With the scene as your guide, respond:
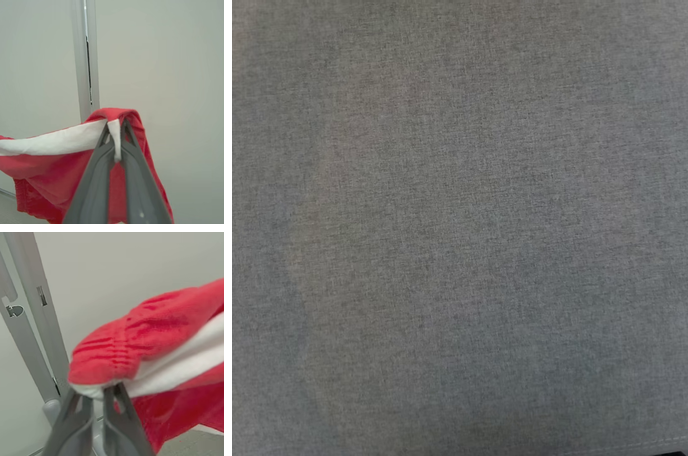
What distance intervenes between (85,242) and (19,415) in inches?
14.16

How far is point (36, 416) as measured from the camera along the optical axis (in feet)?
1.88

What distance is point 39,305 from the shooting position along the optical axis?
416 millimetres

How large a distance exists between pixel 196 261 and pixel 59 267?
0.856 feet

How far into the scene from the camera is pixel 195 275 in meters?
0.54

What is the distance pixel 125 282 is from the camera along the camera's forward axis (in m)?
0.47

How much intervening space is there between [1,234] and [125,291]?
0.22 m

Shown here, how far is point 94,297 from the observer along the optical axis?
1.500 ft

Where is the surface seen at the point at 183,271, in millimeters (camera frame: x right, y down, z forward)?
(129, -131, 520)

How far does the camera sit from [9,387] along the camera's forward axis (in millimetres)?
484

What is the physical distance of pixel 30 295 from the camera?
401 millimetres

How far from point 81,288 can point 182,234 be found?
18.7 cm

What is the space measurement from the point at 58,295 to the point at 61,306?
0.02 metres

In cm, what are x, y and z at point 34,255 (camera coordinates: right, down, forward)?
(-10.4, -11.9, 36.9)

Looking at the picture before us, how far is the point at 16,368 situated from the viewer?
1.531 ft

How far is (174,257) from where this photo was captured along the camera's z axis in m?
0.49

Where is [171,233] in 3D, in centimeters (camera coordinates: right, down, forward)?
(9.3, -17.5, 45.4)
